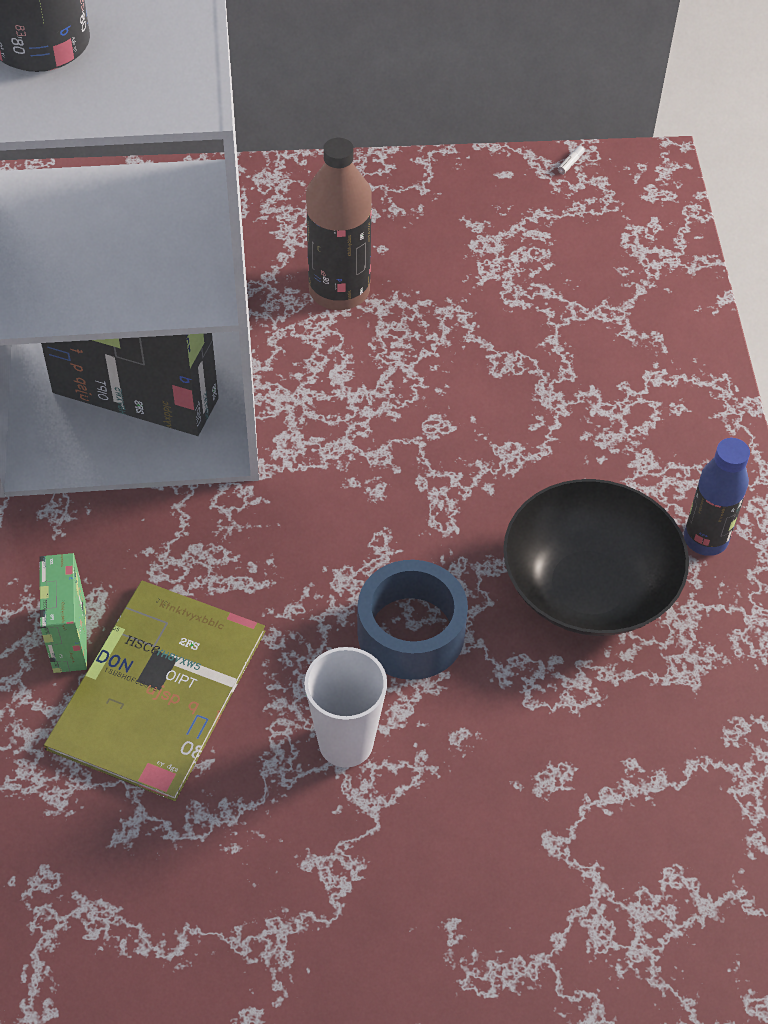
what's the real distance the roll of tape seen at x=420, y=587 to the cup seen at x=345, y=694
Tell me briefly.
=> Estimated: 0.15 m.
what's the real distance the box seen at x=63, y=613 to the bowl seen at x=596, y=557
Tell me briefly.
=> Estimated: 0.51 m.
gripper aperture needed for the roll of tape seen at x=420, y=587? Tell me briefly.
=> Somewhere near 0.10 m.
For this image, determine the depth of the bowl seen at x=596, y=557. Answer in a sentence.
=> It's roughly 1.59 m from the lens.
I'd like the distance from the camera to the roll of tape seen at x=420, y=587. Answer in a sentence.
=> I'd say 1.54 m.
